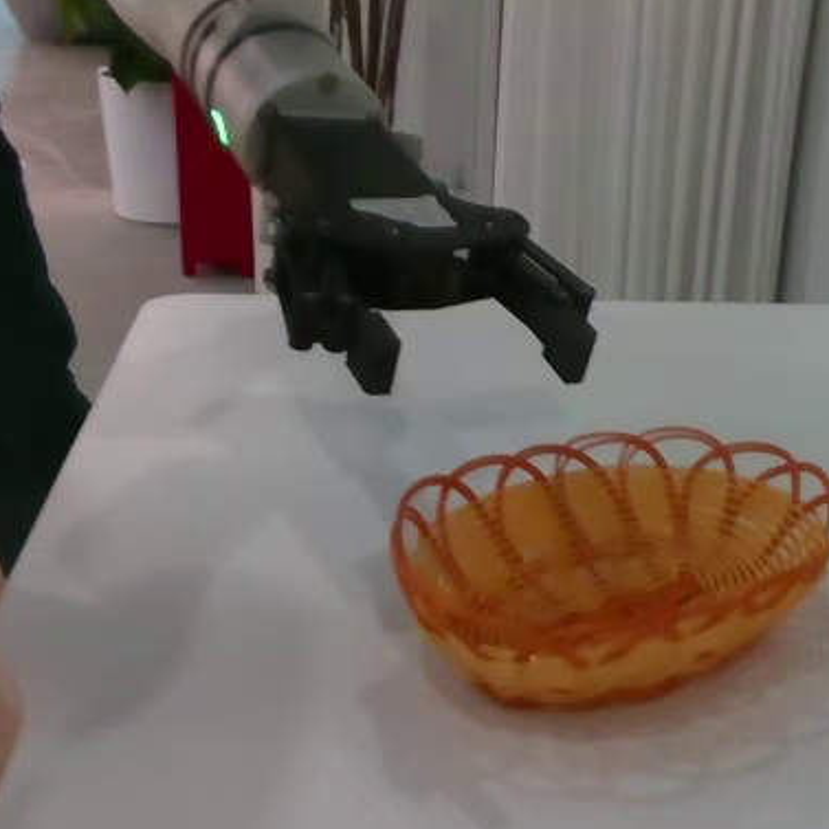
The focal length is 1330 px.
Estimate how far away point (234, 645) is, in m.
0.457
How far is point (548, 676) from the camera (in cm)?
40.8
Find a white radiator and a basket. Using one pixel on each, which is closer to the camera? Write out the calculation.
White radiator: at (654, 27), depth ~ 150.7 cm
Basket: at (597, 570), depth ~ 51.2 cm
Compare the depths: 51.2 < 150.7
Answer: basket
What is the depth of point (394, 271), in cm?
47.5
